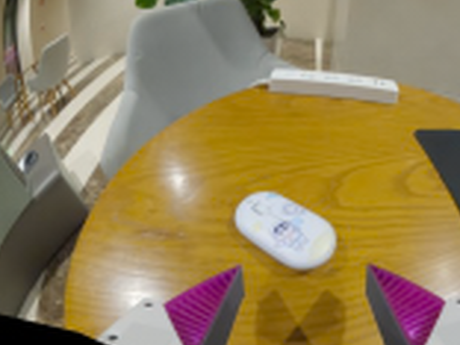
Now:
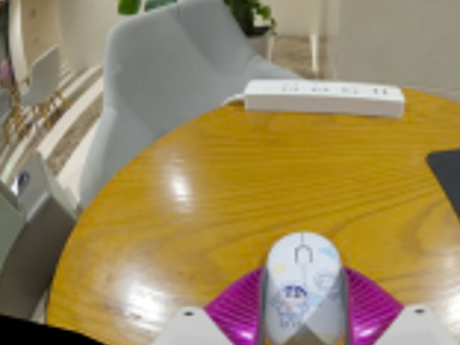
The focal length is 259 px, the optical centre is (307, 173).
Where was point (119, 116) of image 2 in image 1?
[140, 99]
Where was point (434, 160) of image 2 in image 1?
[421, 135]
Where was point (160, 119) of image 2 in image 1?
[177, 106]
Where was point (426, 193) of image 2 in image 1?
[413, 156]
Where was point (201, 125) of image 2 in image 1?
[233, 101]
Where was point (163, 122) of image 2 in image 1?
[179, 109]
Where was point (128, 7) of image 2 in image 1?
[144, 1]
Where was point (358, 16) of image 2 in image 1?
[363, 22]
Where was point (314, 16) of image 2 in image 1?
[319, 20]
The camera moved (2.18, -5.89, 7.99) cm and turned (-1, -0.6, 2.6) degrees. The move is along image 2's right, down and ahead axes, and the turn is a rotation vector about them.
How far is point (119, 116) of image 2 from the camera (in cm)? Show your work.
Same point in image 1: (140, 99)
Lens distortion: too large to triangulate
Depth by eye ≈ 65.5 cm
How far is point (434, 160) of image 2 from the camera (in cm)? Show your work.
Same point in image 1: (421, 135)
Lens distortion: too large to triangulate
Depth by eye ≈ 30.1 cm
